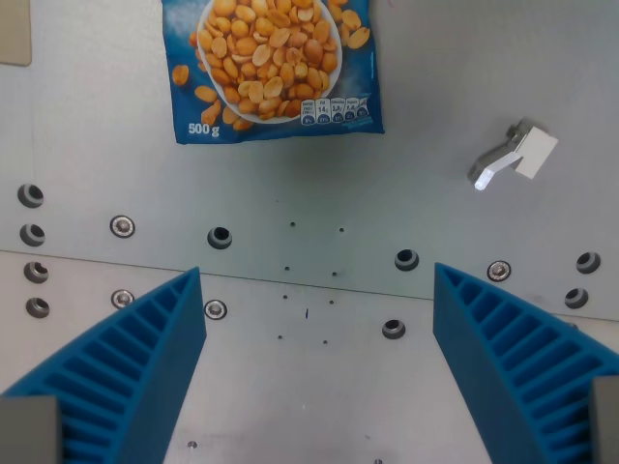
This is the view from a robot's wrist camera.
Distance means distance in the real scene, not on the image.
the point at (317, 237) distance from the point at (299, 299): 4.4 centimeters
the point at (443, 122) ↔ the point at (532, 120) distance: 4.8 centimeters
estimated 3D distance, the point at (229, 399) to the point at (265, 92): 20.8 centimeters
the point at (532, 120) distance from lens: 32.0 centimeters
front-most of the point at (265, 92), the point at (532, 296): The point at (265, 92)
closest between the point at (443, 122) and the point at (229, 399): The point at (443, 122)
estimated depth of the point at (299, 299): 36.6 centimeters
